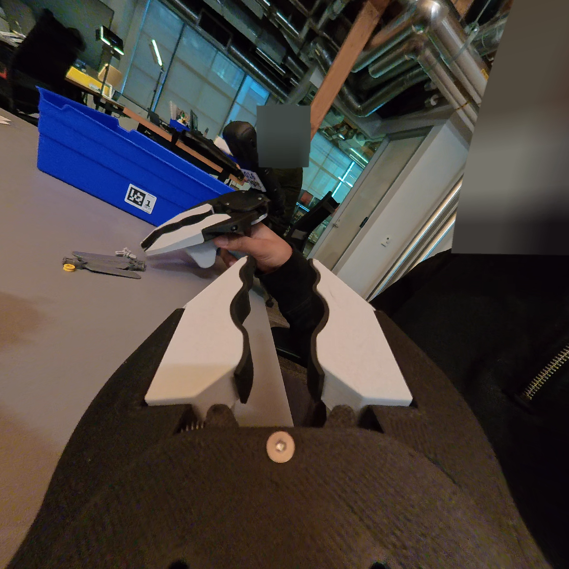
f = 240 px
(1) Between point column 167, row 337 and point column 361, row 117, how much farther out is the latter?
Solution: 379.4 cm
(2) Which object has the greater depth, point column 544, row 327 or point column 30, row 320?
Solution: Point column 544, row 327
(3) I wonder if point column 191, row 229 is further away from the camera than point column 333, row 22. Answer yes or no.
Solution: No
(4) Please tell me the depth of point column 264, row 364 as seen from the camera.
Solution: 25.2 cm
